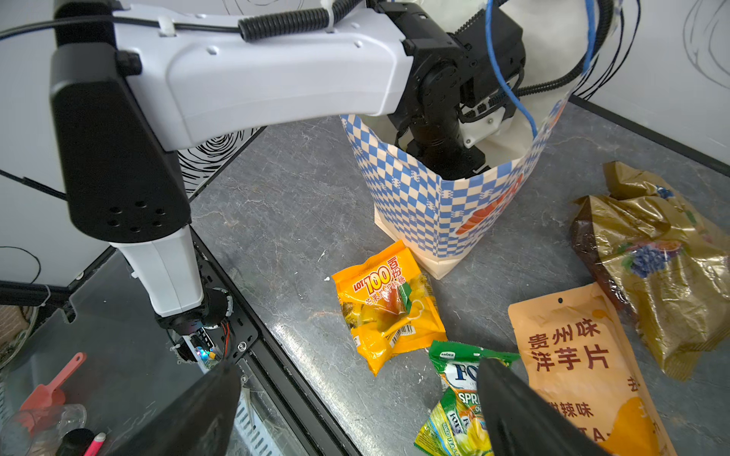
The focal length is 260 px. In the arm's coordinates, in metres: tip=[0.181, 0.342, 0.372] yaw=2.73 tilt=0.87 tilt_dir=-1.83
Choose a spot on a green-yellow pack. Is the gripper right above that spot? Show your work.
Green-yellow pack: pixel (452, 434)
Spot straight below the gripper: (390, 347)
Error right in the picture ≈ 0.073 m
Error up in the picture ≈ -0.095 m
Picture right, in the arm's axes = (cos(yaw), sin(yaw)) = (cos(2.73), sin(2.73)) = (-0.916, 0.400)
Picture up, in the arm's axes = (-sin(yaw), cos(yaw)) = (-0.400, -0.916)
Move = error right · picture right + error up · picture up = 0.073 · (-0.916, 0.400) + (-0.095) · (-0.400, -0.916) = (-0.029, 0.116) m
New position = tip + move = (0.181, 0.342) + (-0.029, 0.116) = (0.152, 0.458) m
Length of the move = √((-0.029)² + 0.116²) = 0.120 m
Lined up (within 0.02 m)? 0.120 ≥ 0.02, so no
